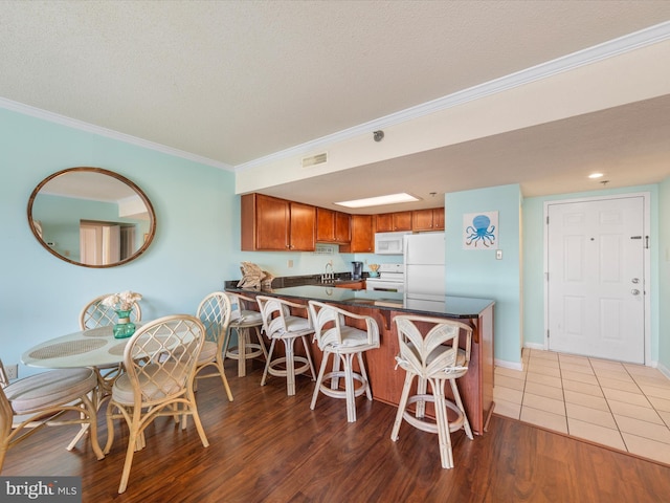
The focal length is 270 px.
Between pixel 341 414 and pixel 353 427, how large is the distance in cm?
19

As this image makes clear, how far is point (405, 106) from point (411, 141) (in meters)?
0.26

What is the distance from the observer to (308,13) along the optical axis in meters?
1.31

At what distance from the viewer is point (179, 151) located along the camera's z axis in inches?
120

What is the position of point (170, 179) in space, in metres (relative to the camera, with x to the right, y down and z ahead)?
(-1.82, -0.79, 3.01)

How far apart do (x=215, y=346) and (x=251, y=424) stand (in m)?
0.69

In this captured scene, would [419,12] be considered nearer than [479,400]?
Yes

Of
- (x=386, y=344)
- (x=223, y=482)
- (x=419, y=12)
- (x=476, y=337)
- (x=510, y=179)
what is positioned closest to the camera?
(x=419, y=12)

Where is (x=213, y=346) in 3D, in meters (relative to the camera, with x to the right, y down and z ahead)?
(-1.03, 0.80, 2.30)

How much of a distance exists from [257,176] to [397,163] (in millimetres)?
1805

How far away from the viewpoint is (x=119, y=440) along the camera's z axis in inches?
75.5

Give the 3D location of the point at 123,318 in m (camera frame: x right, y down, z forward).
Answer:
(-1.58, 0.49, 2.02)

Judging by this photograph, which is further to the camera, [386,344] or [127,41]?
[386,344]

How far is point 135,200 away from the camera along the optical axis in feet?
9.01

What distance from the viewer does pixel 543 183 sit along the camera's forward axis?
312cm

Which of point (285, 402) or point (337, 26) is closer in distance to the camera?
point (337, 26)

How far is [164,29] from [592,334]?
519cm

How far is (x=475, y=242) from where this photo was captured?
335 cm

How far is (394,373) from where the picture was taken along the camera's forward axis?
7.74 feet

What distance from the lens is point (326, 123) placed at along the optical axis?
2355mm

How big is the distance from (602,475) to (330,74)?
9.52 feet

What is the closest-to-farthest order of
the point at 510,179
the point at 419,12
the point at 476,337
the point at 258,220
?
the point at 419,12 → the point at 476,337 → the point at 510,179 → the point at 258,220

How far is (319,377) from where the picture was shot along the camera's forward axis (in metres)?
2.33
